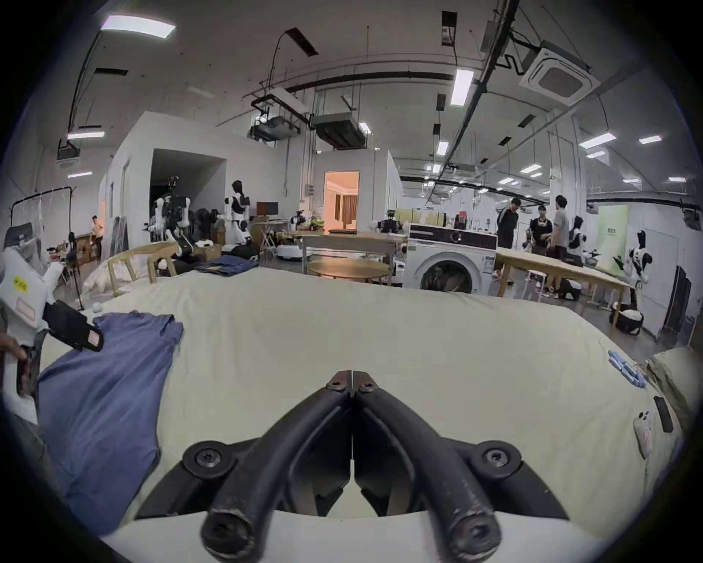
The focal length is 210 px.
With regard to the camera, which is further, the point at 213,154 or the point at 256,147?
the point at 256,147

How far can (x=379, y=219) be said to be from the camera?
600.0 cm

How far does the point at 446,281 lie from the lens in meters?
1.299

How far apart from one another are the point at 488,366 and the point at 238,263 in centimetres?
110.4

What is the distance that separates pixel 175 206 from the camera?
2057 mm

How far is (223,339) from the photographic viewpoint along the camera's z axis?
1.311 feet

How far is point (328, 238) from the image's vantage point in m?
1.539

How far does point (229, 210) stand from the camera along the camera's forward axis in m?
3.170

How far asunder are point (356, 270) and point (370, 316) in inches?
44.79

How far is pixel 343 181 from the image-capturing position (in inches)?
246.97

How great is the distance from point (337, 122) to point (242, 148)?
250.4 cm

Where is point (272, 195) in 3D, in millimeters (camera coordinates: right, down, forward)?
(-2302, -2517, 5500)

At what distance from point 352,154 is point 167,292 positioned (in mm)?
6457

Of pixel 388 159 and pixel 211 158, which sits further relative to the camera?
pixel 388 159

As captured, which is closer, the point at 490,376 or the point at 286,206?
the point at 490,376

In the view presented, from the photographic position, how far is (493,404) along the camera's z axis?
0.847 ft

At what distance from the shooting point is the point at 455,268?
1.255 meters

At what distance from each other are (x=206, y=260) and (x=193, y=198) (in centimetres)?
348.7

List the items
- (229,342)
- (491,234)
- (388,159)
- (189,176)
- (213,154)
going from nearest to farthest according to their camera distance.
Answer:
(229,342) < (491,234) < (213,154) < (189,176) < (388,159)

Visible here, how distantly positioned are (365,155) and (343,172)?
89.0 cm

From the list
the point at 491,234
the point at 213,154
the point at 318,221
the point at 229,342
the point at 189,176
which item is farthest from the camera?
the point at 189,176

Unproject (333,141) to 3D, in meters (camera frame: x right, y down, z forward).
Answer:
(-0.519, -3.936, 4.974)

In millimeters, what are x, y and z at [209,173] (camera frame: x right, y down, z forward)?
(-3598, -2735, 4015)
